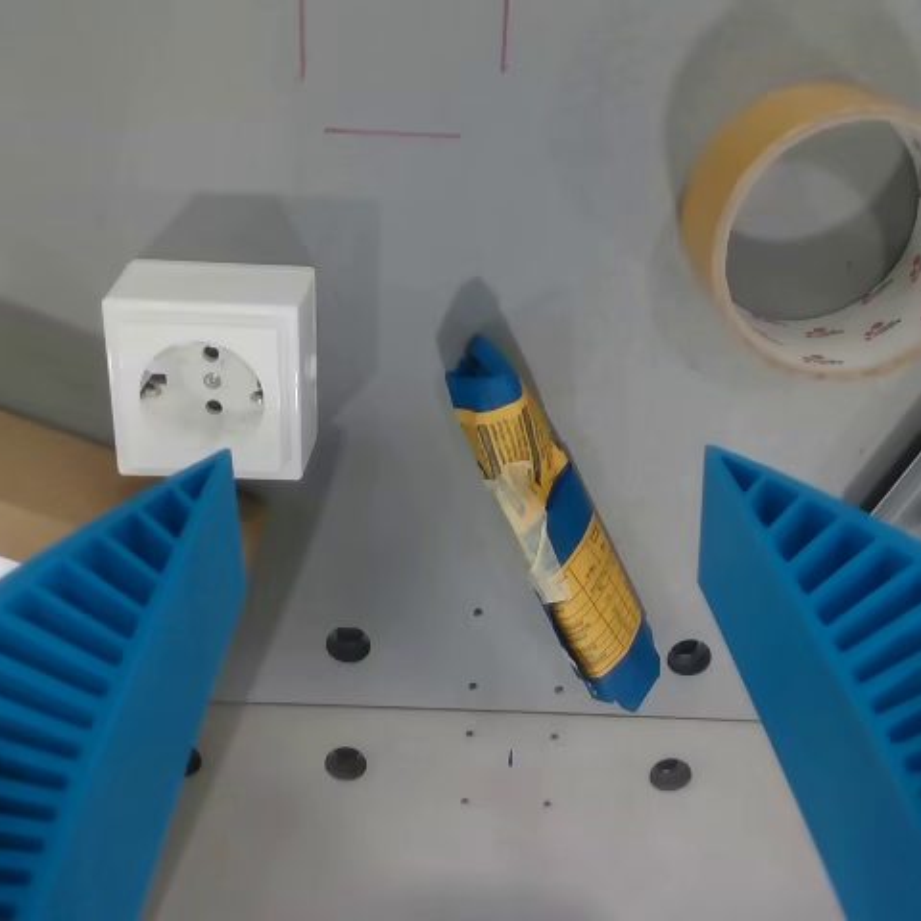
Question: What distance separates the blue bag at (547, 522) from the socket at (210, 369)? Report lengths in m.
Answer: 0.129

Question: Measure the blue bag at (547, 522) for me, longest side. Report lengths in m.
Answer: 0.157

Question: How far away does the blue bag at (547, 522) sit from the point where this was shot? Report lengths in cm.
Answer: 41.5

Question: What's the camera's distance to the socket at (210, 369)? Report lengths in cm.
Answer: 38.7

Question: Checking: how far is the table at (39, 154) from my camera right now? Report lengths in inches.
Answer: 15.2

